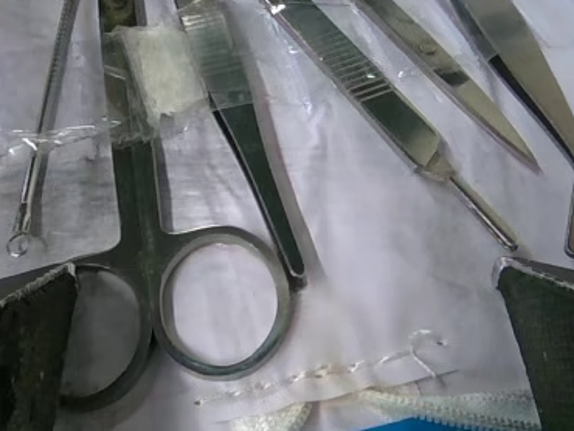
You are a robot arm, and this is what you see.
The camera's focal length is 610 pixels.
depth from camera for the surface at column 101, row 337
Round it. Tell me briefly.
Along the camera's viewing axis, the surface at column 101, row 337 is 0.09 metres out.
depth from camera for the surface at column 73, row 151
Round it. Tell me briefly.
Along the camera's viewing axis, the surface at column 73, row 151 is 0.11 metres out.
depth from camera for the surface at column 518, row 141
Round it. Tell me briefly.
Along the camera's viewing axis, the surface at column 518, row 141 is 0.11 metres out.
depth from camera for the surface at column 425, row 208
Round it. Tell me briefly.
Along the camera's viewing axis, the surface at column 425, row 208 is 0.10 metres out.
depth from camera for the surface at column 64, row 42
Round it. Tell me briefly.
Along the camera's viewing axis, the surface at column 64, row 42 is 0.12 metres out.
